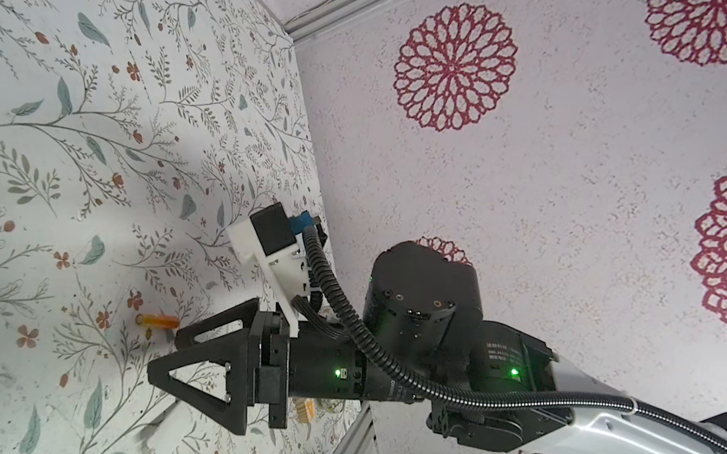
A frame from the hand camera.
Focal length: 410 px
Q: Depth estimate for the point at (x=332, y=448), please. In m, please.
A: 0.628 metres
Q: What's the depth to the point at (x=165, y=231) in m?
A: 0.359 metres
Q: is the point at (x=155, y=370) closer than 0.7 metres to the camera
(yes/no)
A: Yes
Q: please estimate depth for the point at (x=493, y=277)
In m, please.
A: 0.822 metres
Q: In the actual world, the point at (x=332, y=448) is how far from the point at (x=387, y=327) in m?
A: 0.453 metres
